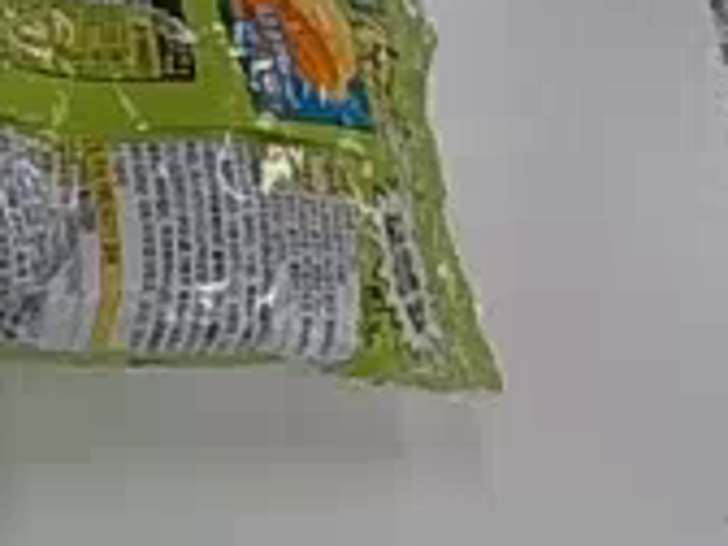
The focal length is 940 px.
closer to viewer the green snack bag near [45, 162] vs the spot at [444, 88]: The green snack bag near [45, 162]
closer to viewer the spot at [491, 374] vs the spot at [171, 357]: The spot at [171, 357]
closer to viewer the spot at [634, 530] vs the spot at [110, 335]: The spot at [110, 335]
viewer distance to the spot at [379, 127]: 285 mm
